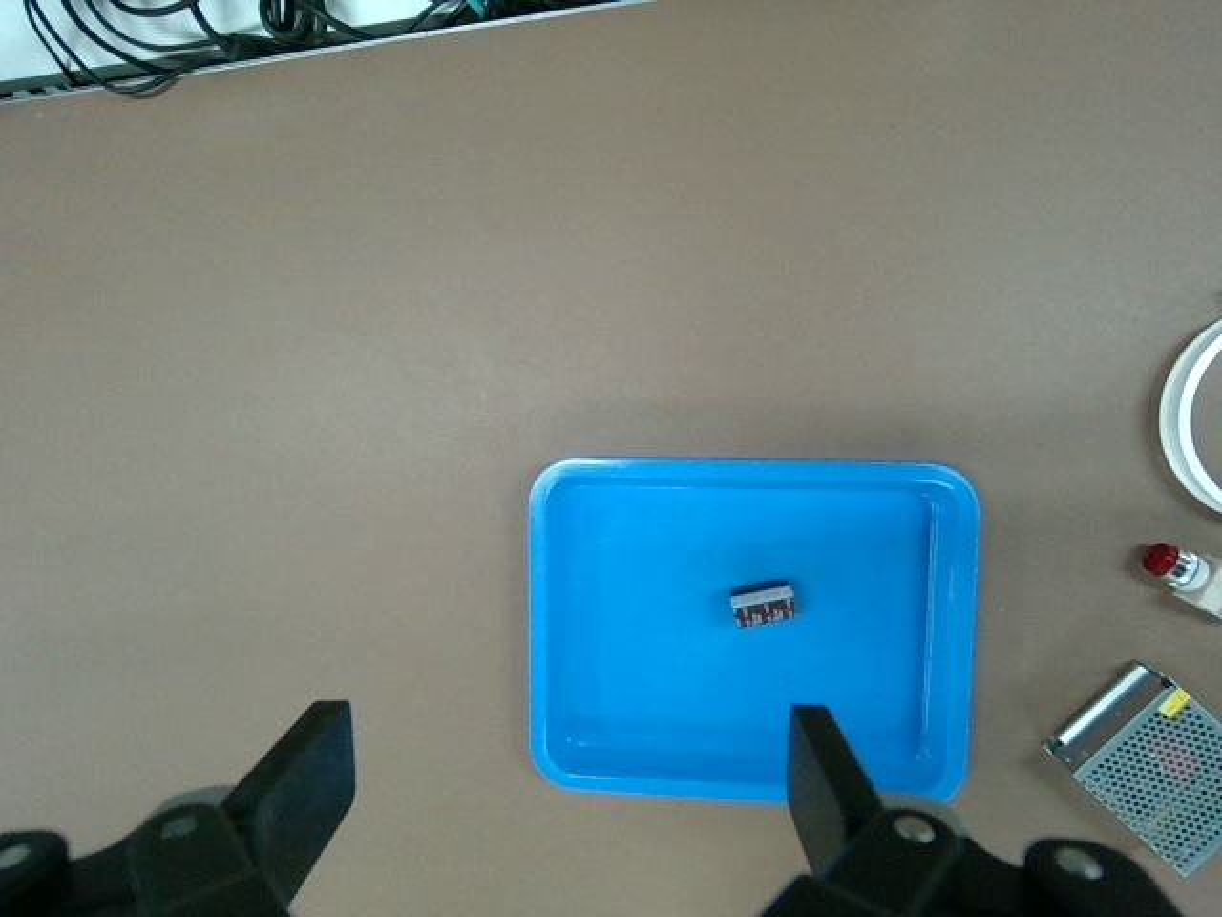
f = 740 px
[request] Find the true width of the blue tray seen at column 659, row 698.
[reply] around 338 millimetres
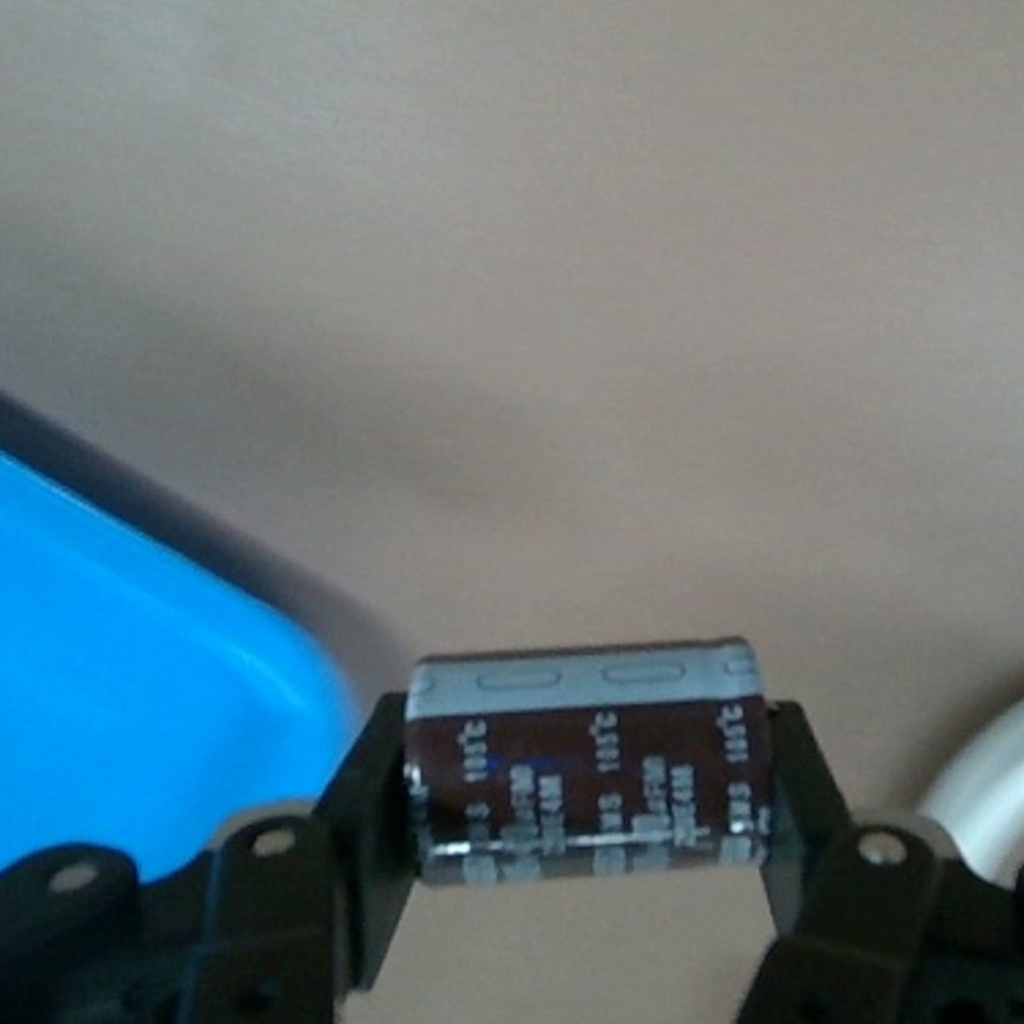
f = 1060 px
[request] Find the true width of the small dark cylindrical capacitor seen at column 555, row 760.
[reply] around 29 millimetres
